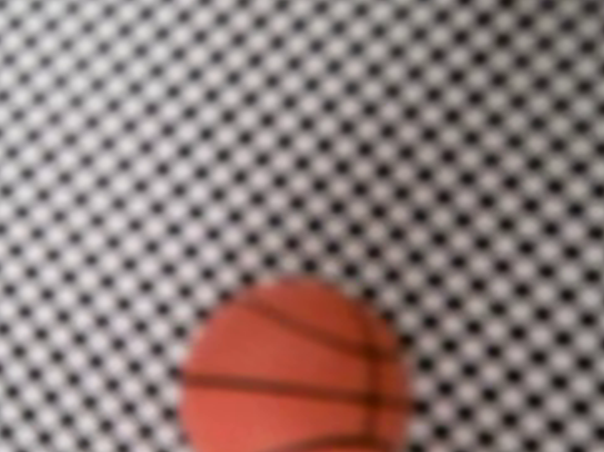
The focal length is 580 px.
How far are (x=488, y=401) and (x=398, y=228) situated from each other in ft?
0.198

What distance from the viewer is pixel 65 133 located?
0.634ft

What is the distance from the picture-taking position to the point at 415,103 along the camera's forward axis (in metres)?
0.192

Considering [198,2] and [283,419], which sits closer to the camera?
[283,419]

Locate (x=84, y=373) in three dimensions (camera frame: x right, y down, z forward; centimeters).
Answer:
(-6.9, 4.7, 17.8)

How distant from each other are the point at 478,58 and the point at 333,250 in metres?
0.076

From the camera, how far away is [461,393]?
0.174 metres

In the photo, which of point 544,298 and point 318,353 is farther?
point 544,298

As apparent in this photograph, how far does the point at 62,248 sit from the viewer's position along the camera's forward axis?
18.6cm

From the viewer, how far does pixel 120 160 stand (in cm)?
19.2

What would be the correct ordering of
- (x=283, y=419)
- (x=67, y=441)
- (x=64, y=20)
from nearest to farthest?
(x=283, y=419), (x=67, y=441), (x=64, y=20)

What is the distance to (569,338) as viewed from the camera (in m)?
0.177

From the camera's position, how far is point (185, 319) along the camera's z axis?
0.180m

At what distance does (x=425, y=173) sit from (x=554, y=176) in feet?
0.129

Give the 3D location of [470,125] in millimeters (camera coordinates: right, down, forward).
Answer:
(53, -31, 190)

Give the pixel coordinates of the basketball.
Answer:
(293,394)

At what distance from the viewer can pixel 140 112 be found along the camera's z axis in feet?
0.637

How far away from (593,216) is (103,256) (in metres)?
0.154
